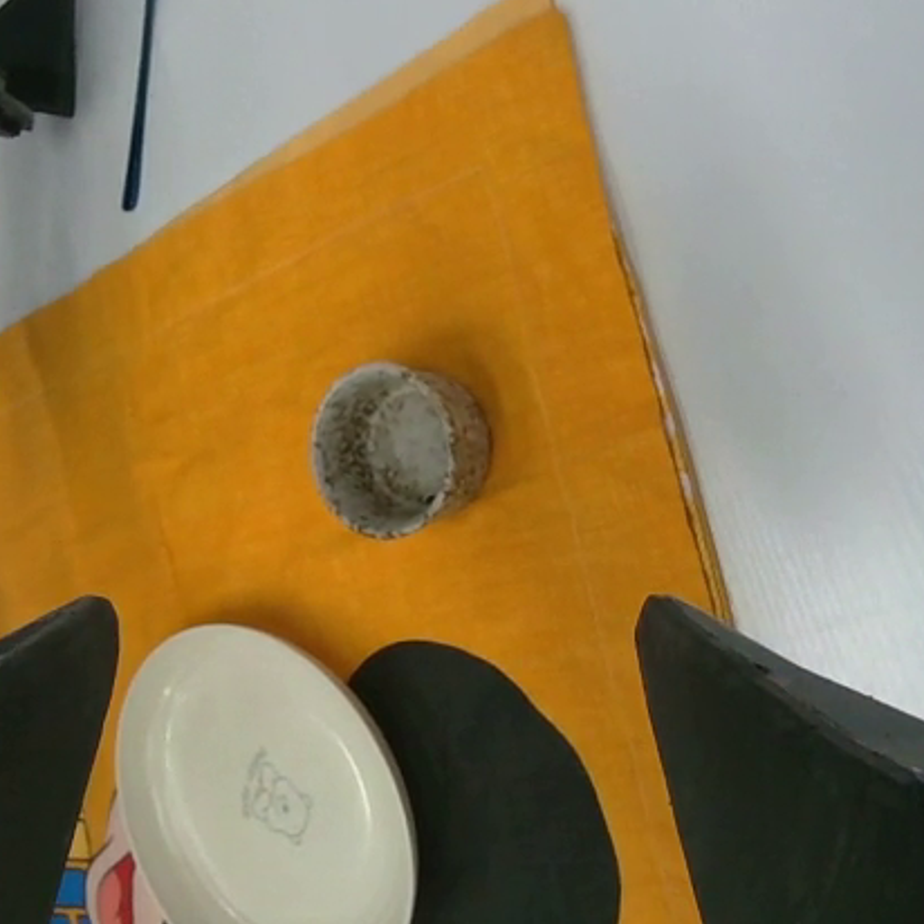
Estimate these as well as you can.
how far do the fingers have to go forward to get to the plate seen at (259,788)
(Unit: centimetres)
9.7
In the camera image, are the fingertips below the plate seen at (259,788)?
no
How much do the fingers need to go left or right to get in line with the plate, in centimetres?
left: 6.9
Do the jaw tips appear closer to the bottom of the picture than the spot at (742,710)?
no
